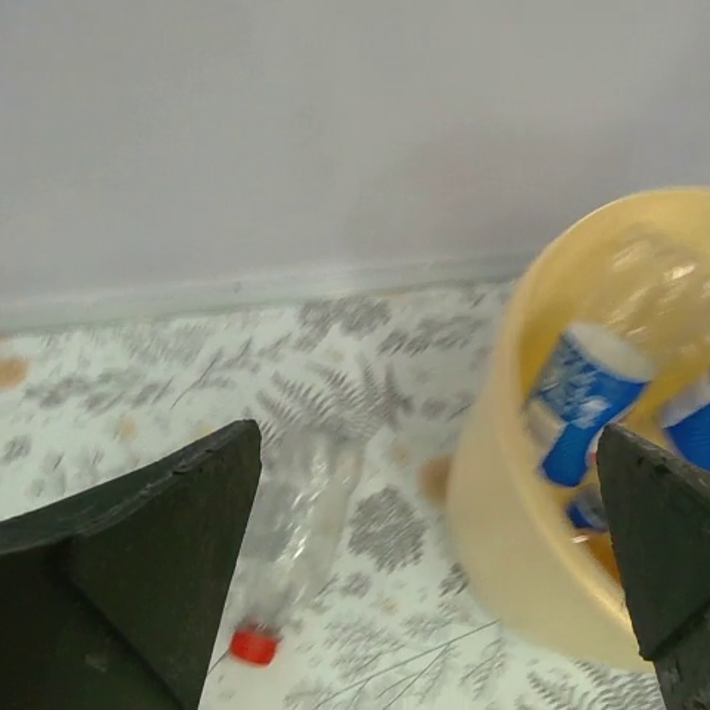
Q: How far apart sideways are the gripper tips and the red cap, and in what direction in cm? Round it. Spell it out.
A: Eleven centimetres to the left
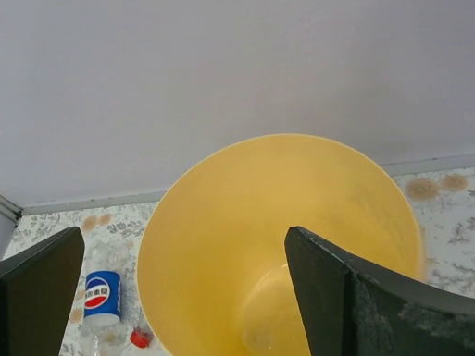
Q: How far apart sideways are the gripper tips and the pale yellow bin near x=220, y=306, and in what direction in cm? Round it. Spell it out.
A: Five centimetres to the right
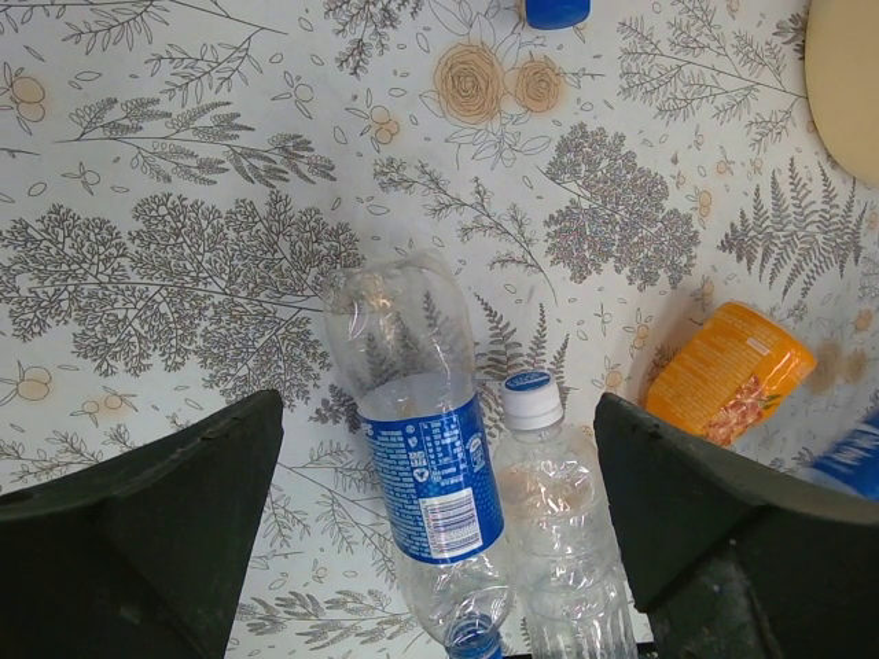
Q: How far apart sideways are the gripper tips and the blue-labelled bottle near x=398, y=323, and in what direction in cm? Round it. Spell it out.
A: Two centimetres to the left
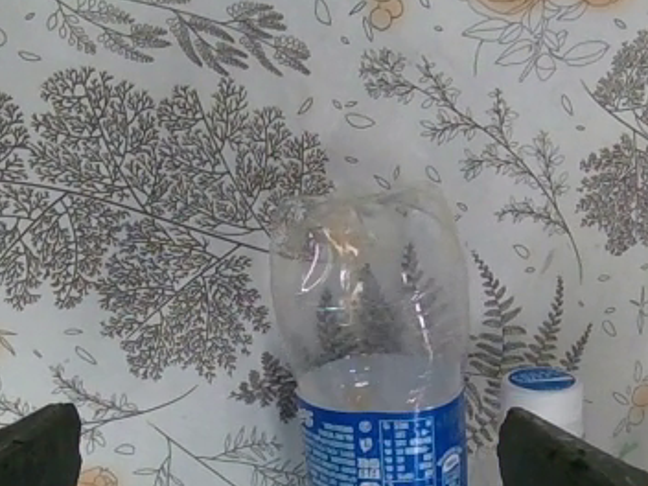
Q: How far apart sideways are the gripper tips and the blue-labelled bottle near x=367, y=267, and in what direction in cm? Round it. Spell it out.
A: Three centimetres to the right
